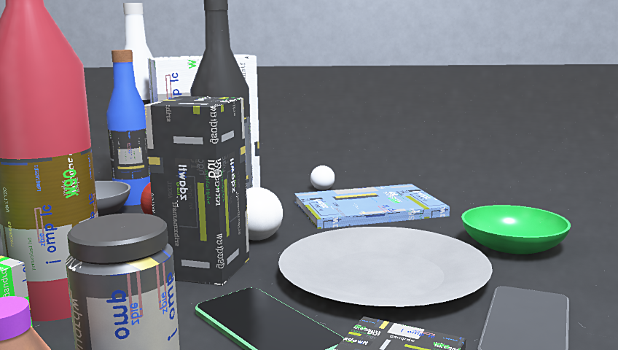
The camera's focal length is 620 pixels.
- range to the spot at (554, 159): 1224mm
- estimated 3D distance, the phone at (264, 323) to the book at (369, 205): 362mm
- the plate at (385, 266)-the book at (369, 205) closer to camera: The plate
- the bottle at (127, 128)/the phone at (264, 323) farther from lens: The bottle
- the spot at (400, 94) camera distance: 2333mm
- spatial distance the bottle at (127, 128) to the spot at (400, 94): 1554mm
